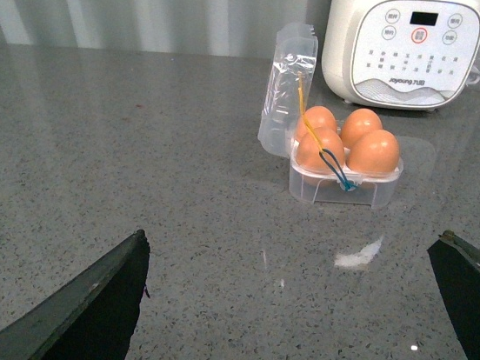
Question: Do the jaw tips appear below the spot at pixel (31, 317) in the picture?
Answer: No.

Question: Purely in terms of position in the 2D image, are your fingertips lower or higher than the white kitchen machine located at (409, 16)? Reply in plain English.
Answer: The fingertips are lower in the 2D image.

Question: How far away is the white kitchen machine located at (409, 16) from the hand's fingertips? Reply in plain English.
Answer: The gap from the gripper tips to the white kitchen machine located at (409, 16) is around 41.7 cm.

